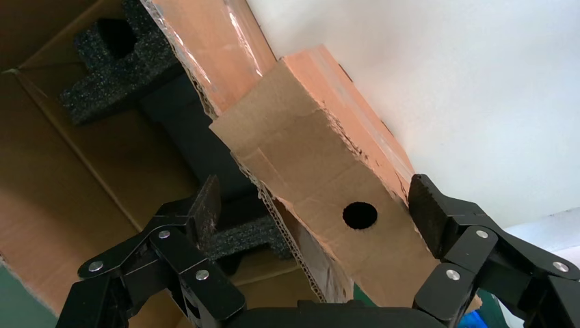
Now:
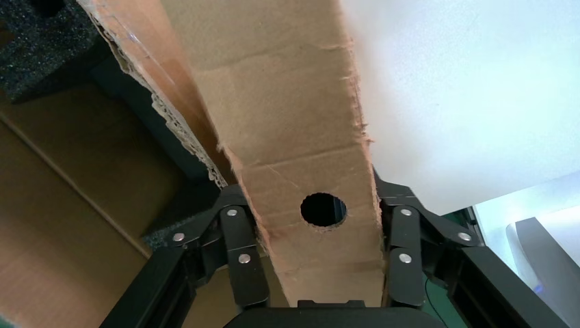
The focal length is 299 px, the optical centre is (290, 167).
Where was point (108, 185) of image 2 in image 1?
[143, 201]
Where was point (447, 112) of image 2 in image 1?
[451, 150]
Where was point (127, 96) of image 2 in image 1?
[167, 122]
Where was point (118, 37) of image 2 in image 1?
[206, 89]
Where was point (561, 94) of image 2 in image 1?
[552, 140]
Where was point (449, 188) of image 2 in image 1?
hidden
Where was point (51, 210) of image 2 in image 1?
[96, 220]
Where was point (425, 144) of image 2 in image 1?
[431, 178]
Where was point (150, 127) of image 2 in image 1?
[183, 151]
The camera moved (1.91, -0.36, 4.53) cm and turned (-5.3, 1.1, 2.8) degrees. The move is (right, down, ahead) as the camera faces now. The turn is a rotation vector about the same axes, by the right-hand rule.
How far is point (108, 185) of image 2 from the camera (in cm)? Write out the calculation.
In image 1: (143, 201)
Lens distortion: small
Without the rotation = (143, 201) rotated by (5.3, -1.1, -2.8) degrees = (138, 181)
Disparity in x = 138 - 108 = 30 px
Pixels from centre = 138 - 290 = -152 px
Depth = (focal length × move right - pixels from centre × move ahead) / disparity = (299 × 1.91 - (-152) × 4.53) / 30 = (571.09 - (-688.56)) / 30 = 1259.65 / 30 = 42.0 cm
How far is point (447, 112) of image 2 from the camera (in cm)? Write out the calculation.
In image 1: (451, 150)
Lens distortion: small
Without the rotation = (451, 150) rotated by (5.3, -1.1, -2.8) degrees = (444, 115)
Disparity in x = 444 - 447 = -3 px, too small to triangulate
Depth by eye ≈ 35.3 cm
